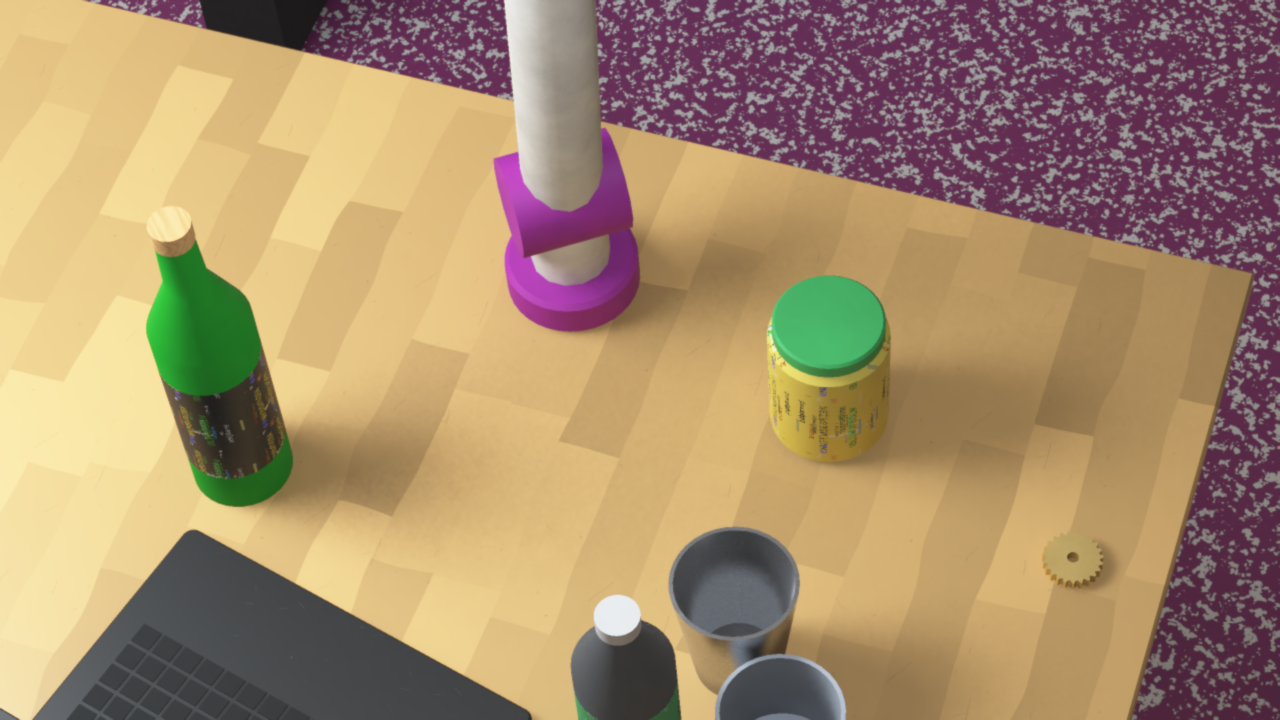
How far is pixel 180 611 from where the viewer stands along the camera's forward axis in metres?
2.16

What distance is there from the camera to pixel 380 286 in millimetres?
2331

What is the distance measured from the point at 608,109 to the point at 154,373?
108.2cm

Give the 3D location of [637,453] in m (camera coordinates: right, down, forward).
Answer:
(-0.002, 0.070, 2.229)

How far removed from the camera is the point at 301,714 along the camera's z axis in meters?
2.10

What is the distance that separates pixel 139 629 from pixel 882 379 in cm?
56.9

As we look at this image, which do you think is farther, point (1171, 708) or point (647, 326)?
point (1171, 708)

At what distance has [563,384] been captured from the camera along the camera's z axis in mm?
2269

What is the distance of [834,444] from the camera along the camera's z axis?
86.19 inches

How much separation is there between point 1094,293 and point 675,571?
453 mm

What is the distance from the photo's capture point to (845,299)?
84.44 inches

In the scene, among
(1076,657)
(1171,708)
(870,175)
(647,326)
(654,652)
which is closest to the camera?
(654,652)

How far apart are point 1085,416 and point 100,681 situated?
0.75 metres

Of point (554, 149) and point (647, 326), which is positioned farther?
point (647, 326)

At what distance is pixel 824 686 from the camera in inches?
80.02

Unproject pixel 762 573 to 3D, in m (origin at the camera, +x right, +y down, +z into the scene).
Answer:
(0.086, 0.150, 2.085)

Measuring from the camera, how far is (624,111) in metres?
3.28
